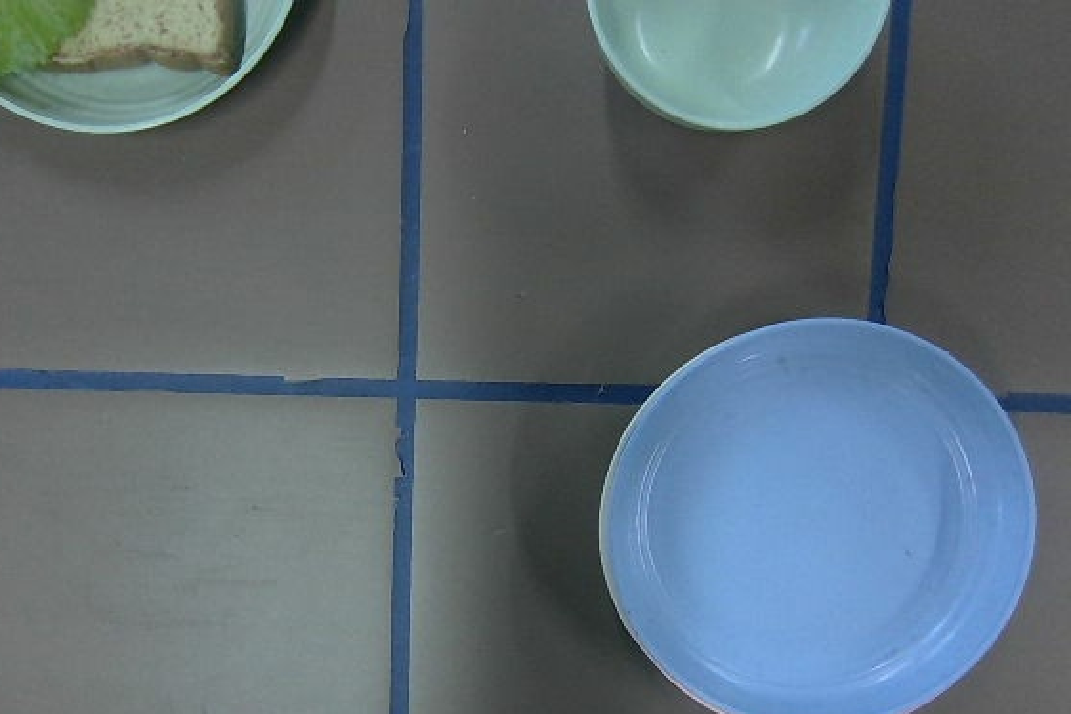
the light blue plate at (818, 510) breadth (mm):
207
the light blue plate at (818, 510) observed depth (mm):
462
